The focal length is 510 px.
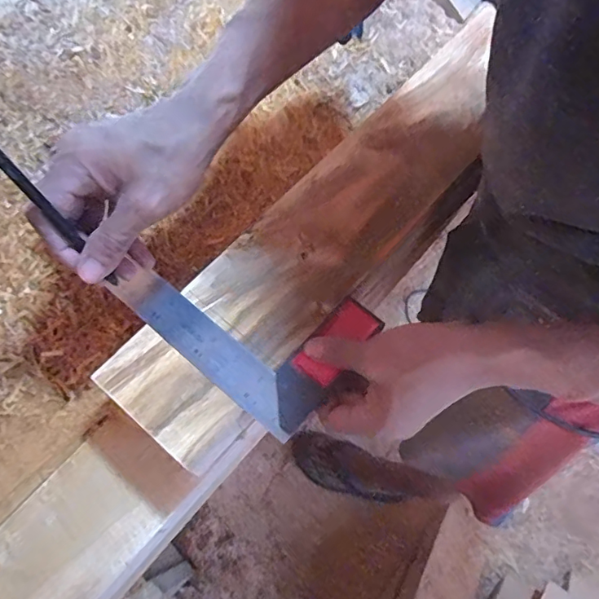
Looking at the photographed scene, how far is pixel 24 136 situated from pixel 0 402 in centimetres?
26.7

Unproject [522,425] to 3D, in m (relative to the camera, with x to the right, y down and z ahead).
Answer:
(0.219, 0.123, 0.489)

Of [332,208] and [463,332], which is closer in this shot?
[463,332]

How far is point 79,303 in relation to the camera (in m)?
0.504

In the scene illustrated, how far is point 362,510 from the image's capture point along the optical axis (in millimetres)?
1146

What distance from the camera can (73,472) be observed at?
0.472m

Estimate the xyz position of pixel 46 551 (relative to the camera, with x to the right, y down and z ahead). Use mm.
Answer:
(-221, 220, 443)

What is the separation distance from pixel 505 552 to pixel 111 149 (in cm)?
117.0

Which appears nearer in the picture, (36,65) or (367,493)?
(36,65)

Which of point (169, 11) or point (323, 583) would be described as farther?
point (323, 583)

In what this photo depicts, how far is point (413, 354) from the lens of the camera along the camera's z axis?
344 mm

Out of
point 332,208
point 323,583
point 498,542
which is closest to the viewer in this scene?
point 332,208

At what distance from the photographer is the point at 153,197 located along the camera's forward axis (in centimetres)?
33.3

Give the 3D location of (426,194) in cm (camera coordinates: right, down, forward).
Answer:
(11.8, -9.7, 47.2)

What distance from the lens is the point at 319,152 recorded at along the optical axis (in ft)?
2.001

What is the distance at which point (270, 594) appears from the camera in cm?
91.7

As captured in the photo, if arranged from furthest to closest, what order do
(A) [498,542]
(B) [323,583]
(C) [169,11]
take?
(A) [498,542] > (B) [323,583] > (C) [169,11]

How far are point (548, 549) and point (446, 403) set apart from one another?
1026mm

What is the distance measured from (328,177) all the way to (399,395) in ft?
0.756

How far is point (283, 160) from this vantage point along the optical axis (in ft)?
1.945

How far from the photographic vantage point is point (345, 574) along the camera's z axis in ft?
3.373

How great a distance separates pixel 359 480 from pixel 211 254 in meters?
0.851

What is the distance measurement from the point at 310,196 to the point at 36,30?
0.363 m
